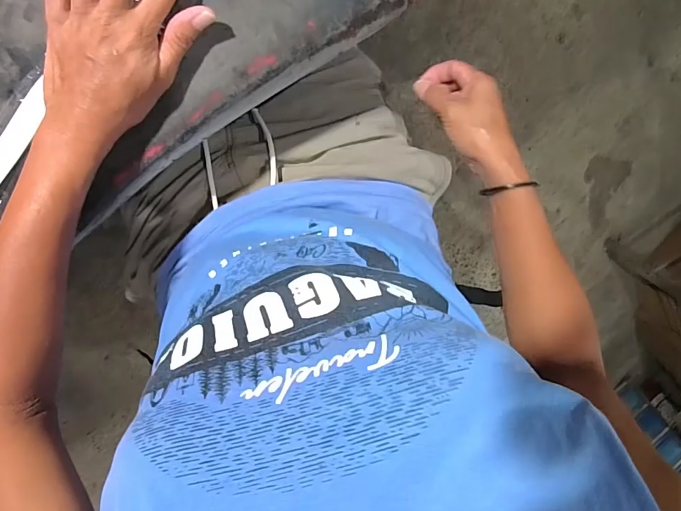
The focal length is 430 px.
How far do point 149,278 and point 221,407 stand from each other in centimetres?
29.1

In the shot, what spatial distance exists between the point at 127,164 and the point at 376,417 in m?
0.25

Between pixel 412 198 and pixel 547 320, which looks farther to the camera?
pixel 412 198

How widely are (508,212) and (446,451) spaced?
0.27 m

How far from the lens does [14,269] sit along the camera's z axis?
0.737ft

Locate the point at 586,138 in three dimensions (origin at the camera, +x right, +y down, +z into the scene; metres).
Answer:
(0.876, -0.405, 1.313)

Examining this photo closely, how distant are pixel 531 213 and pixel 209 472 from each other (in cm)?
33.7

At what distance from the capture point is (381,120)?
44.4cm

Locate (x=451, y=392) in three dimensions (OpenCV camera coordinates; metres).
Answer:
(0.054, 0.067, 0.198)

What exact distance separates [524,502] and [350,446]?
8.4 centimetres

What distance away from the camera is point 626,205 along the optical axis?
4.911ft

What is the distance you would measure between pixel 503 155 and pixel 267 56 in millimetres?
225

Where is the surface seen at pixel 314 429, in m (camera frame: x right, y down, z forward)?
(-0.012, 0.082, 0.191)

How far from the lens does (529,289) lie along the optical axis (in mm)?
373

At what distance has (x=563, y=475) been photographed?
0.16 m

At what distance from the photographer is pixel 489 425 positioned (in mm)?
184

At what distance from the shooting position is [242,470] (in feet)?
0.58

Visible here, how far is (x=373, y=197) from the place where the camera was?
0.43 meters

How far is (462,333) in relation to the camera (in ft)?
0.76
